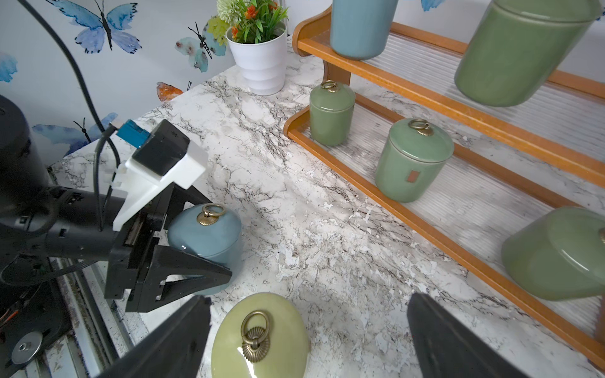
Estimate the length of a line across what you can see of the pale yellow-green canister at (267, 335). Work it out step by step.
Actual size ≈ 7.6 cm
Edges: (216, 335), (307, 335)
Size in pixels = 307 - 216 = 91 px
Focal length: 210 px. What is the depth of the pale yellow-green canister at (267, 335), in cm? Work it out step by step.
Depth = focal length × actual size / size in pixels = 210 × 7.6 / 91 = 17.5 cm
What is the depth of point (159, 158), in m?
0.163
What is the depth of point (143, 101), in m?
0.542
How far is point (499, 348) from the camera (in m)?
0.232
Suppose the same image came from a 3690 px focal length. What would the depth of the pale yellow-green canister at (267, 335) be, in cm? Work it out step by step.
Depth = focal length × actual size / size in pixels = 3690 × 7.6 / 91 = 308.2 cm
